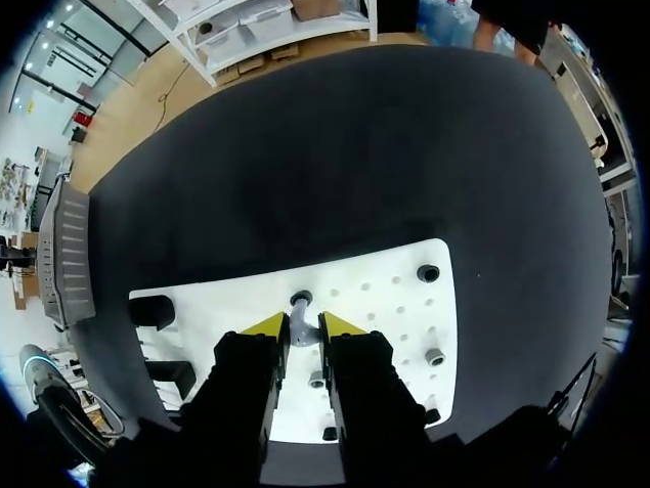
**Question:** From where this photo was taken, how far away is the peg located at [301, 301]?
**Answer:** 11.4 centimeters

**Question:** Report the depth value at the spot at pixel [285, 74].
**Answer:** 15.7 centimeters

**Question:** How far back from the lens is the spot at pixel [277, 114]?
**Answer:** 15.3 centimeters

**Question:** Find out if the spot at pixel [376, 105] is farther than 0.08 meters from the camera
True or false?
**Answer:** True

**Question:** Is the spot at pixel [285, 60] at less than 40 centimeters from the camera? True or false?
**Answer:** False

